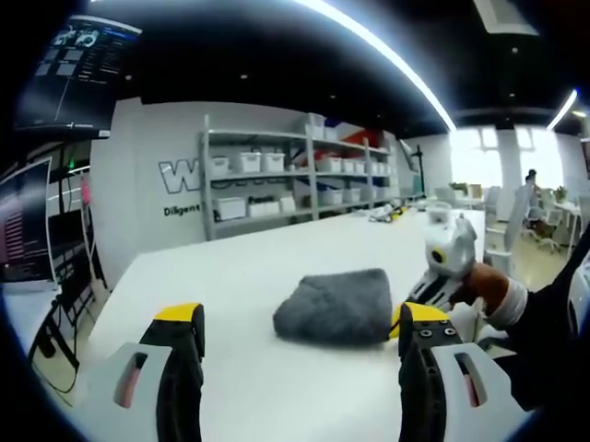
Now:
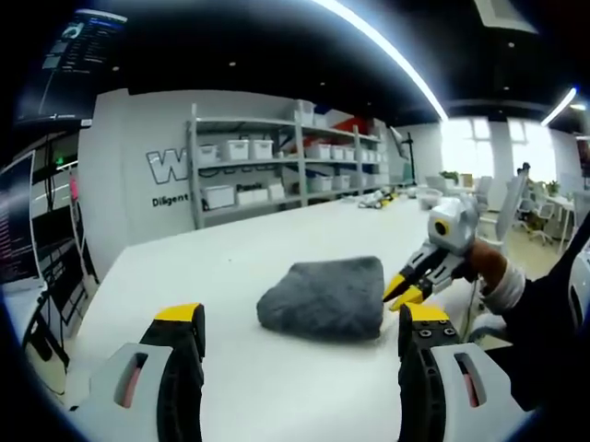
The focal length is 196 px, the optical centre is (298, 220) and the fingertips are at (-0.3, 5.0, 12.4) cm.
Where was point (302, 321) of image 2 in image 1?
[316, 330]
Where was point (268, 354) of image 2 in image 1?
[282, 361]
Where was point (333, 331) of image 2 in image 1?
[345, 338]
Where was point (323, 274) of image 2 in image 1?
[333, 286]
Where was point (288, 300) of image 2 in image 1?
[302, 310]
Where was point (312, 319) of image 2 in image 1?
[326, 327]
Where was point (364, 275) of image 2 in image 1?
[372, 286]
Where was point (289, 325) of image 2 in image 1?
[304, 334]
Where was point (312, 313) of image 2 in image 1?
[326, 322]
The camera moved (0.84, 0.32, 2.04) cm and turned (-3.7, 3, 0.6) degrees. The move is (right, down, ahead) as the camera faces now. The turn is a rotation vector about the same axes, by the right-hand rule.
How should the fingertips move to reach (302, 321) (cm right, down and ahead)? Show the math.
Same point in image 1: (316, 330)
Lens distortion: too large to triangulate
Depth ≈ 24.9 cm
Right of the camera ≈ 0.6 cm
Down from the camera ≈ 14.3 cm
From the fingertips = (right, down, depth) - fingertips = (0.6, 14.3, 24.9) - (-0.3, 5.0, 12.4) = (0.9, 9.3, 12.5) cm
Between the fingers? no
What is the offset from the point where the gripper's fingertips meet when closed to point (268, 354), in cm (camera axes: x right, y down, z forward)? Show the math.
Same point in image 1: (282, 361)
Lens distortion: too large to triangulate
Depth ≈ 22.5 cm
Right of the camera ≈ -4.2 cm
Down from the camera ≈ 18.9 cm
From the fingertips = (right, down, depth) - fingertips = (-4.2, 18.9, 22.5) - (-0.3, 5.0, 12.4) = (-3.9, 13.9, 10.1) cm
Between the fingers? no
